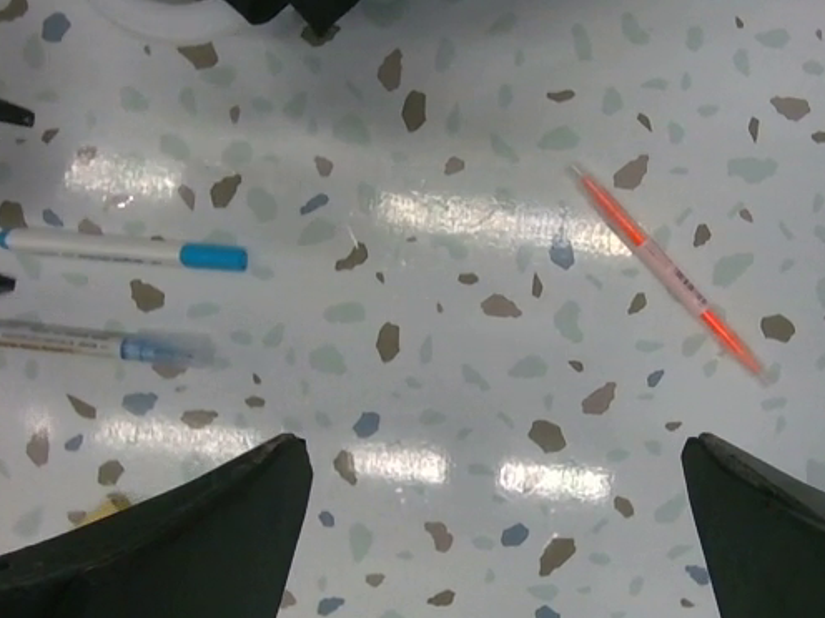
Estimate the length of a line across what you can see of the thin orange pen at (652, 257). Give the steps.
Real size ~ 15.0 cm
Opposite edges: (571, 169), (762, 375)
Size in the image = sqrt((762 - 571)**2 + (375 - 169)**2) = 281 px
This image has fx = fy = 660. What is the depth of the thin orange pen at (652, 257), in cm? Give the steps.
Distance = focal length * real size / size in the image = 660 * 15.0 / 281 = 35.2 cm
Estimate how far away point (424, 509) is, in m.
0.36
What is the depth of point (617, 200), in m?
0.34
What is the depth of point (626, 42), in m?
0.33
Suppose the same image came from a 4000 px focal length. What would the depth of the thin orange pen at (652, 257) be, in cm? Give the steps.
Distance = focal length * real size / size in the image = 4000 * 15.0 / 281 = 213.5 cm
